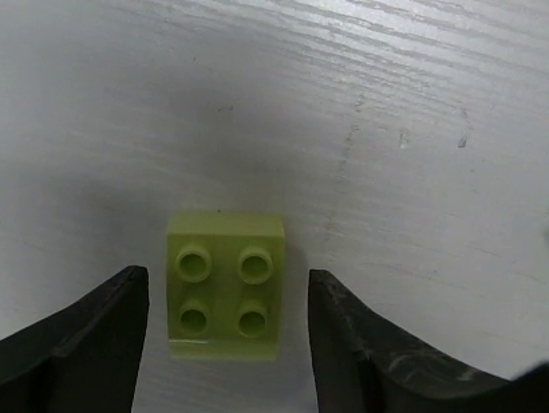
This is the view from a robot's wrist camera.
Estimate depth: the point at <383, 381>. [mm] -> Looks like 70 mm.
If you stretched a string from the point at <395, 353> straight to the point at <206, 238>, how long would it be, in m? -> They're about 0.065 m apart.
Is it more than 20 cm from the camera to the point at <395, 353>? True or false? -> False.
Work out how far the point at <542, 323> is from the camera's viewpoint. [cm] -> About 17.2 cm from the camera.
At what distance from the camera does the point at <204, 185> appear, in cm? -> That's 15.3 cm.
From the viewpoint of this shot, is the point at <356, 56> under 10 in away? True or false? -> True.
